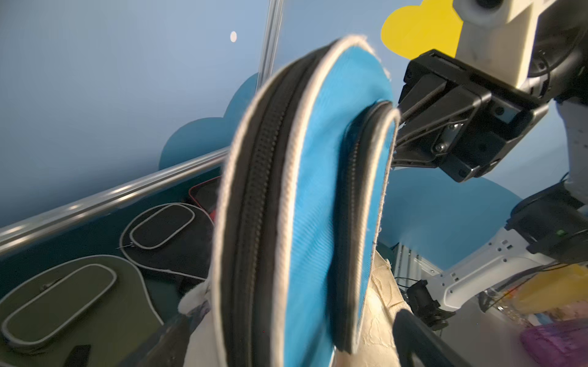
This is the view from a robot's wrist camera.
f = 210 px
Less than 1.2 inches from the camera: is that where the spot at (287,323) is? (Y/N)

N

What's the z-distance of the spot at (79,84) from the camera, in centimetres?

37.1

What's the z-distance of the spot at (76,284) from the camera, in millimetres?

371

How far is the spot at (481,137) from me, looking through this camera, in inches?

6.2

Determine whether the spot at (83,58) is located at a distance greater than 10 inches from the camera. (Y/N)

Y

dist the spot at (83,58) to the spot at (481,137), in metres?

0.577

